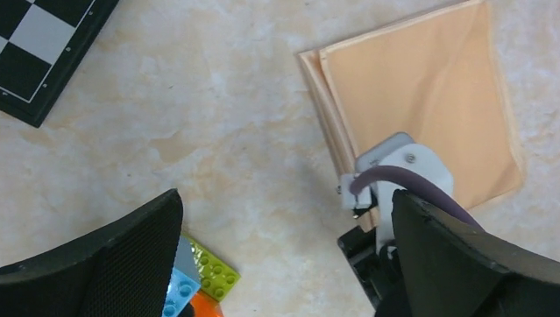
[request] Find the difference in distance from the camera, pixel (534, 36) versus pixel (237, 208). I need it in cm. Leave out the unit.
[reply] 9.8
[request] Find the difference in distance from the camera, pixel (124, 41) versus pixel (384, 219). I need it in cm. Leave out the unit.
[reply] 10.5
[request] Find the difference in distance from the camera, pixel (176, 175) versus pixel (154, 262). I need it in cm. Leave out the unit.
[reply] 24.5
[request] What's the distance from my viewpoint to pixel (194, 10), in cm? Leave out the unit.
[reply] 35.9
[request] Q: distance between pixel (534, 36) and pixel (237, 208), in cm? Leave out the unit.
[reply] 44.0
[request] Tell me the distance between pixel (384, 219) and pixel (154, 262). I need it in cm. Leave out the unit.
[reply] 16.0
